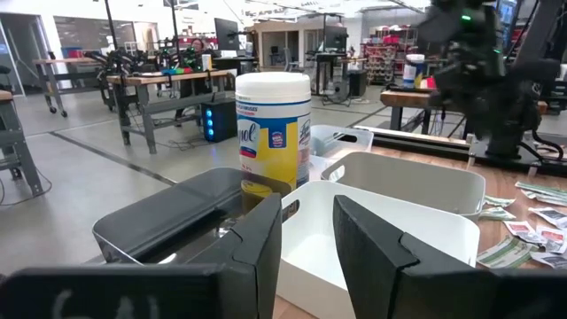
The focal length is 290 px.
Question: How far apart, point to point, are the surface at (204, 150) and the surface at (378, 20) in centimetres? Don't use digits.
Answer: Three hundred ninety-five centimetres.

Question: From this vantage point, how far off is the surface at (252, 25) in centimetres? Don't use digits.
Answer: Five hundred three centimetres.

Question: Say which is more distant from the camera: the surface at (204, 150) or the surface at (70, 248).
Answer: The surface at (204, 150).

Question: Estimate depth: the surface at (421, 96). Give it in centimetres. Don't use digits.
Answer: One hundred sixty-nine centimetres.

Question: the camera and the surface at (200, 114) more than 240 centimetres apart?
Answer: Yes.

